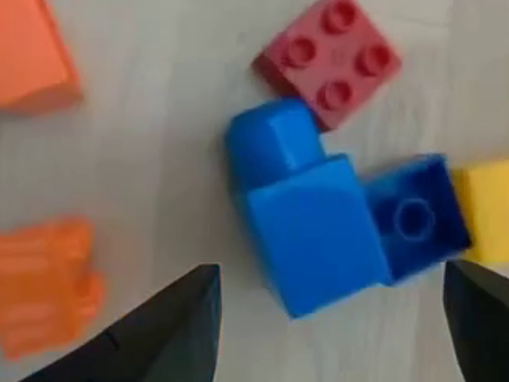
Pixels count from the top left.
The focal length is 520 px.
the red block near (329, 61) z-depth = 6.0 in.
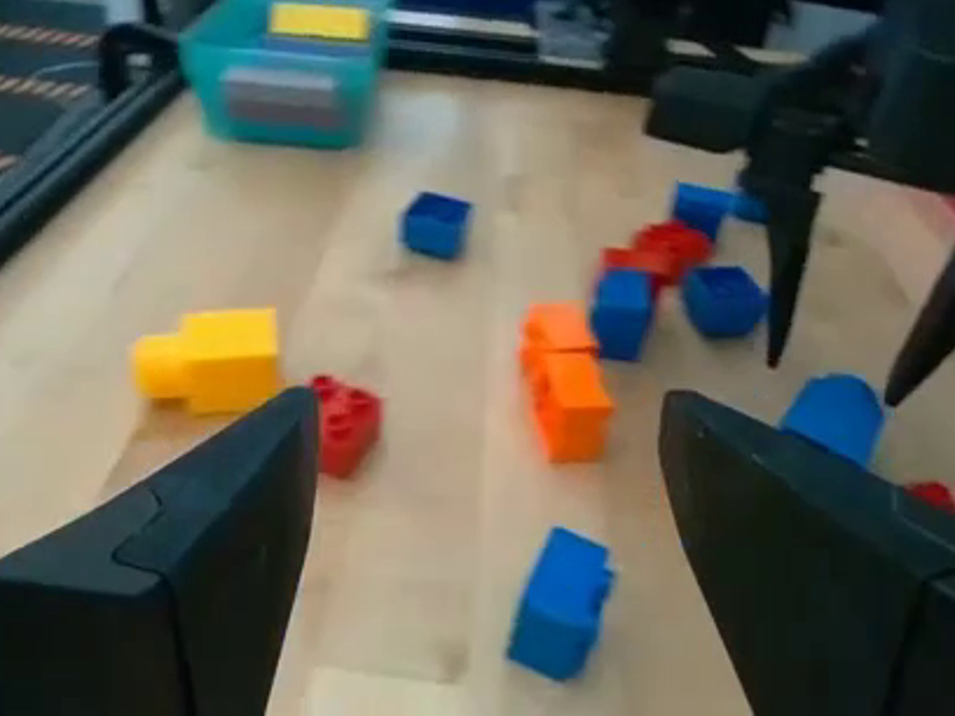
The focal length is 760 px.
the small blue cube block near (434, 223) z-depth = 16.3 in.
